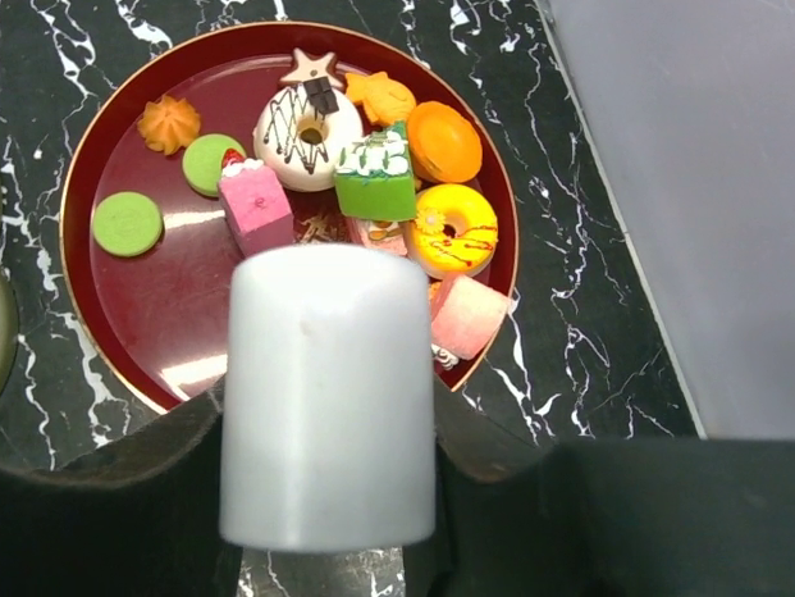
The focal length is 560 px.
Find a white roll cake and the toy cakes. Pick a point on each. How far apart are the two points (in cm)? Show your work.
White roll cake: pixel (329, 367), depth ≈ 9.5 cm
Toy cakes: pixel (300, 130), depth ≈ 35.3 cm
Offset in the image plane ≈ 12.2 cm
Depth offset = 35.3 - 9.5 = 25.8 cm
Straight-line distance = √(offset in the image plane² + depth offset²) = √(12.2² + 25.8²) = 28.5 cm
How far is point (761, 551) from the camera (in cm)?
3.0
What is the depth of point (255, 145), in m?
0.35
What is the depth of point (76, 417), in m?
0.34
